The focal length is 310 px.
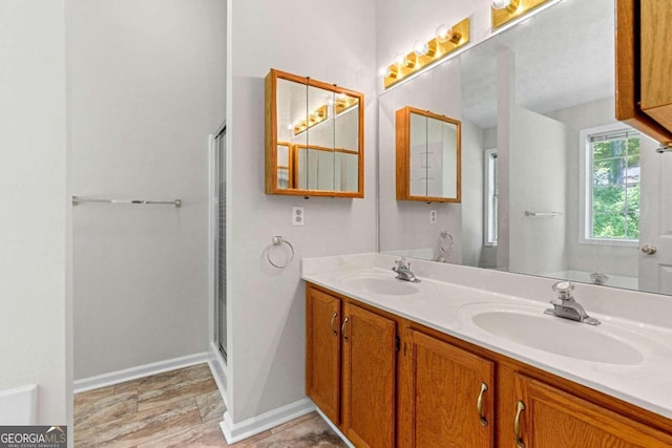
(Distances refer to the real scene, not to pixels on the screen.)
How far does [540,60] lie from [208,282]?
2651mm

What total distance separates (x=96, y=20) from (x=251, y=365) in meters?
2.60

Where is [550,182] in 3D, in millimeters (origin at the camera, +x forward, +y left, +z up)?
(1310, -912, 178)

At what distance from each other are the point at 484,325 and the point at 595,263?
1.62ft

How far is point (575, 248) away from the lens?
124cm

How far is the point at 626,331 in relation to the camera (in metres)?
0.98

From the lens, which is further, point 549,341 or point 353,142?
point 353,142

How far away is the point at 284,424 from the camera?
1808 millimetres

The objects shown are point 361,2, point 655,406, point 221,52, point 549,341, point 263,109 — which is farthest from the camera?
point 221,52

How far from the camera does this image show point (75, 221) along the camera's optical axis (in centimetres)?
216

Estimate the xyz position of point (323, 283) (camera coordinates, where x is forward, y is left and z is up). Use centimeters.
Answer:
(165, 6, -32)

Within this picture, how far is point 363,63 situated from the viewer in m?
2.16

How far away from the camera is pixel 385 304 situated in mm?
1253

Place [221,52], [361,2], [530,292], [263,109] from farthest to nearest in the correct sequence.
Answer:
[221,52]
[361,2]
[263,109]
[530,292]

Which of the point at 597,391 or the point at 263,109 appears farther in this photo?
the point at 263,109

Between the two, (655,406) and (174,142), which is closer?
(655,406)

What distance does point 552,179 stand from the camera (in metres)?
1.30

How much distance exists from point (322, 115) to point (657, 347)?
5.74ft

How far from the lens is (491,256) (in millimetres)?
1533

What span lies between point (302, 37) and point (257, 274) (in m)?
1.47

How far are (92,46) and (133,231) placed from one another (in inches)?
52.6

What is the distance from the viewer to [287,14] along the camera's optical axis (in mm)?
1847

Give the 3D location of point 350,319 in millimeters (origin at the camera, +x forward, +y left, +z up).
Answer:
(1482, -68, -459)
